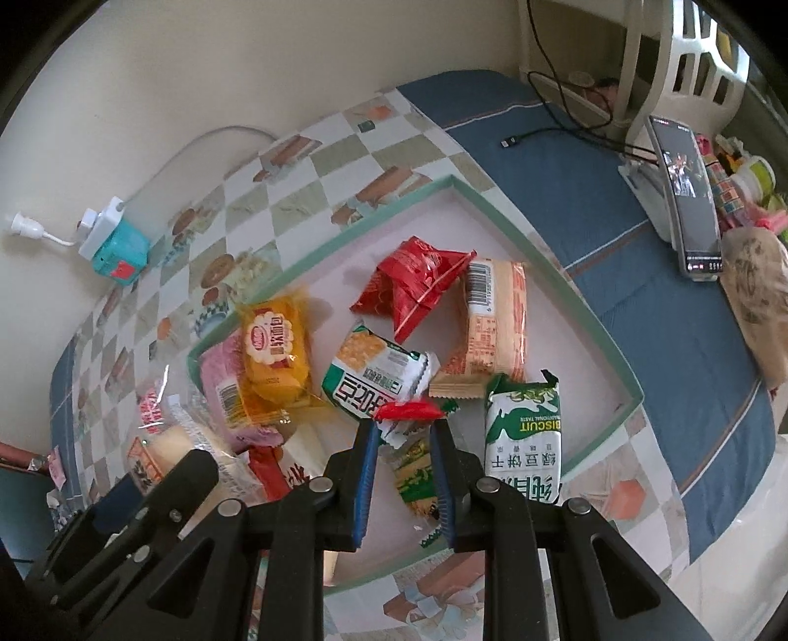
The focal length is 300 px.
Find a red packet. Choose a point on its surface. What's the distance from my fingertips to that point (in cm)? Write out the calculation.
Where the fingertips would meet: pixel (401, 430), depth ≈ 12.9 cm
Red packet: pixel (411, 279), depth ≈ 17.8 cm
Forward = object depth - fingertip depth = 17.8 - 12.9 = 4.9 cm
Right of the fingertips ≈ 0.6 cm
Down from the fingertips ≈ -7.7 cm
Straight-line distance = √(forward² + right² + down²) = √(4.9² + 0.6² + (-7.7)²) = 9.1 cm
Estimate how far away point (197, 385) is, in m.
0.223
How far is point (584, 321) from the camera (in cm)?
18.2
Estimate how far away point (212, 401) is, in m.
0.198
